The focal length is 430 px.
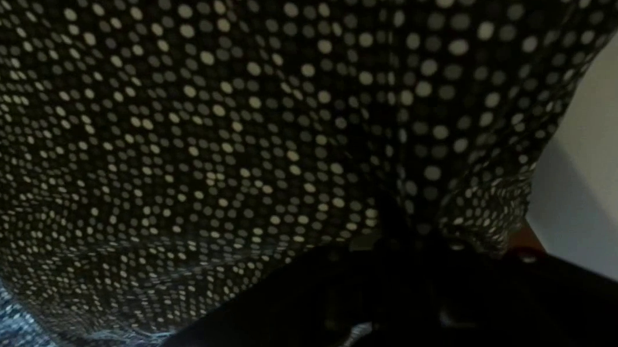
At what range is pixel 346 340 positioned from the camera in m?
0.125

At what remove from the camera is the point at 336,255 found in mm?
118

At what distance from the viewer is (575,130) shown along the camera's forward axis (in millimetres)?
450

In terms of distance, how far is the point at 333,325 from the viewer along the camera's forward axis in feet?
0.400

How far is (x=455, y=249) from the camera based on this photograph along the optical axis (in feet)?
0.403

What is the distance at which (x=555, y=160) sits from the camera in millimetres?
479

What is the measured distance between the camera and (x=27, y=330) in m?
1.074

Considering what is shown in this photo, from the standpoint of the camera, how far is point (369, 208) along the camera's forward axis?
165 mm
